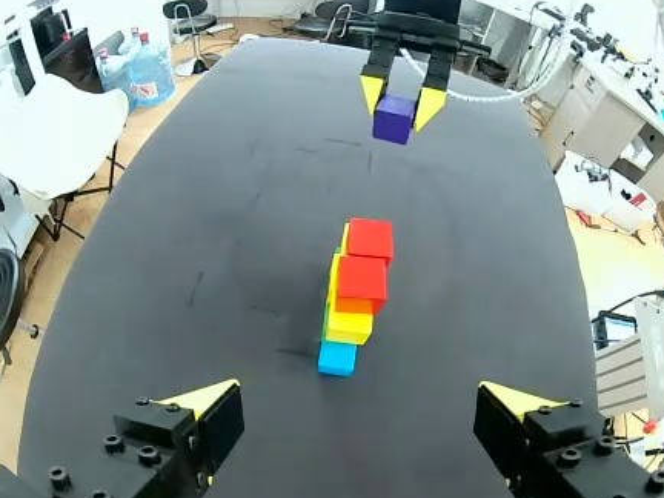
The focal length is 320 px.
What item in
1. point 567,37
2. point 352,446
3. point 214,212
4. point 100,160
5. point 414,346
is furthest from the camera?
point 567,37

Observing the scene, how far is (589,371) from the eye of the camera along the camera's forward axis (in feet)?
0.970

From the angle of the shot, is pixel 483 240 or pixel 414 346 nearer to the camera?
pixel 414 346

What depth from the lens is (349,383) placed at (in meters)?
0.283

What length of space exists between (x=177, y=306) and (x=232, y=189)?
6.35 inches

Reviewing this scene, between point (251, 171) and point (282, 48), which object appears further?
point (282, 48)

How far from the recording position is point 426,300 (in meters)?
0.334

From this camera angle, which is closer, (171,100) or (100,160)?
(100,160)

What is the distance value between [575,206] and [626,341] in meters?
1.505

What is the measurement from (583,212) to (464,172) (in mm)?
1782

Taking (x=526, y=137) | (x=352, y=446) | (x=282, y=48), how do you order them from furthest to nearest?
(x=282, y=48) → (x=526, y=137) → (x=352, y=446)

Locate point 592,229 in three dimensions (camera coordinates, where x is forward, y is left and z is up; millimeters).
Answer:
(1523, -1597, 148)

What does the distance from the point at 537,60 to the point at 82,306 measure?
2912 millimetres

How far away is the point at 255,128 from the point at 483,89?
0.524 m

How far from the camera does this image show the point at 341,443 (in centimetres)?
25.2

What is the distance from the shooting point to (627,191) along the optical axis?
150.5cm

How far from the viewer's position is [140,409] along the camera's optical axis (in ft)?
0.220

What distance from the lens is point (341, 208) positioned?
39.0 centimetres

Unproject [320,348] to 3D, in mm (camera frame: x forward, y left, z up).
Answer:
(298, 12, -94)

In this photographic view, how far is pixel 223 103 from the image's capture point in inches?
19.31

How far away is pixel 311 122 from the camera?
477mm

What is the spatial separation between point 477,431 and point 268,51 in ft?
2.462

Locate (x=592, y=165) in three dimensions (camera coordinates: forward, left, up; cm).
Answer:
(152.5, -164.3, 57.4)
